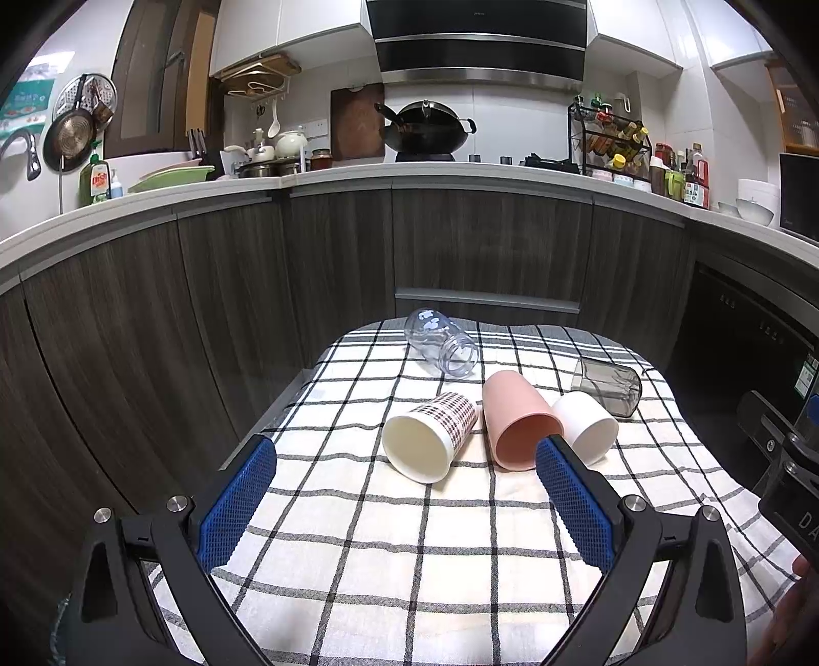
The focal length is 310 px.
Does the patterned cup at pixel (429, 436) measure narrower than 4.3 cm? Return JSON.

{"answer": false}

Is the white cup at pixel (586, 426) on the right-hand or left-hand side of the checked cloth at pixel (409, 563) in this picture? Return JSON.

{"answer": "right"}

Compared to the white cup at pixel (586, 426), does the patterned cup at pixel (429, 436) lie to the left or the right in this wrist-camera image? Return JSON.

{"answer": "left"}

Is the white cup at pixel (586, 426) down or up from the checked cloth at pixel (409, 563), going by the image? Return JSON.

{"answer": "up"}

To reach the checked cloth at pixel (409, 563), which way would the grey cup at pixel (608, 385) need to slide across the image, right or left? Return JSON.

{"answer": "left"}

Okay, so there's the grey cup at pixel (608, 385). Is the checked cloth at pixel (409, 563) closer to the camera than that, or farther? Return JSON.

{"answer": "closer"}

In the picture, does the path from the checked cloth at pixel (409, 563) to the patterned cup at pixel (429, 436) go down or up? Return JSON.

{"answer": "up"}

